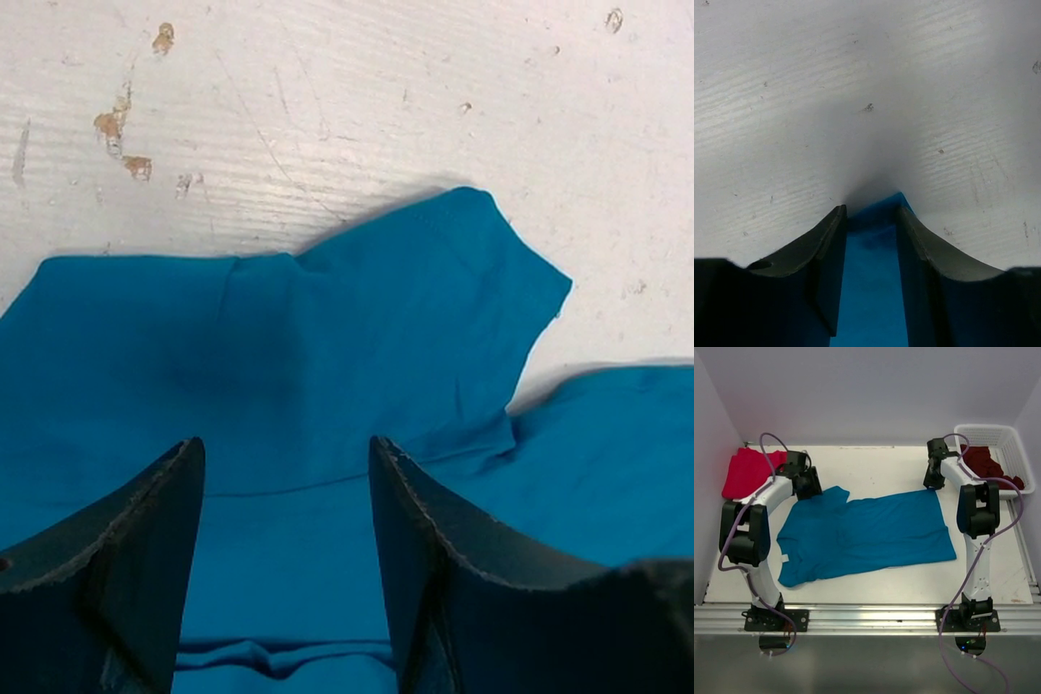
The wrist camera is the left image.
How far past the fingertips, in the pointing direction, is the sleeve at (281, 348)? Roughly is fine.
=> 2 inches
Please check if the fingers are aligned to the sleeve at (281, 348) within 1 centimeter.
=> no
